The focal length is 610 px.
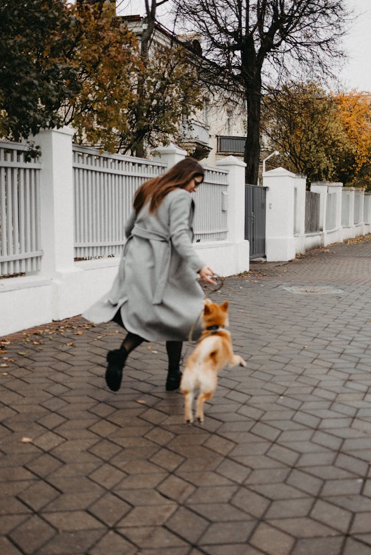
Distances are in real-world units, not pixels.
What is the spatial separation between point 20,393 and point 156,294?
141 centimetres

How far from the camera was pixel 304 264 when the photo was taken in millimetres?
16209

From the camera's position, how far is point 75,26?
25.7ft

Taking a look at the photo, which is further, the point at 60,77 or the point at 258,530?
the point at 60,77

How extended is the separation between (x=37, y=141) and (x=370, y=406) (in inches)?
199

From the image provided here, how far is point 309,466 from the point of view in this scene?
354 centimetres

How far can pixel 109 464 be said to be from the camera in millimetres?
3566

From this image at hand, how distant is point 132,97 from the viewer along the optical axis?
9581mm

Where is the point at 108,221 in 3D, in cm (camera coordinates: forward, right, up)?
(914, -114, 84)

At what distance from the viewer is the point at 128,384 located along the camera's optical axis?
5108mm

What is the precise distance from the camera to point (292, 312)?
865cm

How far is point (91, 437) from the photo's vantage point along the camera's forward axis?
3967 mm

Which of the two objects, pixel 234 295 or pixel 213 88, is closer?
pixel 234 295

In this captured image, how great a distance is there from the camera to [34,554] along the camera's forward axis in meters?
2.66

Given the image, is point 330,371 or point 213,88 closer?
point 330,371

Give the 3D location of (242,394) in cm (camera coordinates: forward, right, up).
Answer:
(486, 45, -93)

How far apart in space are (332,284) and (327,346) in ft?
17.8

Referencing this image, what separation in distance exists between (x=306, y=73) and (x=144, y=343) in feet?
49.6

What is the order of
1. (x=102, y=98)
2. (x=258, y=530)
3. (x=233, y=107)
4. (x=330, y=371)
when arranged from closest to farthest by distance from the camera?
(x=258, y=530) < (x=330, y=371) < (x=102, y=98) < (x=233, y=107)

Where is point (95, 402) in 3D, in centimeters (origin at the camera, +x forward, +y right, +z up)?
(465, -68, -95)

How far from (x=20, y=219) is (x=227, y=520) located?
5.15 metres

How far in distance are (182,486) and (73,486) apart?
1.93 feet

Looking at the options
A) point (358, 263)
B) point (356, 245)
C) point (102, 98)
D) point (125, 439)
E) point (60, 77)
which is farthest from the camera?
point (356, 245)
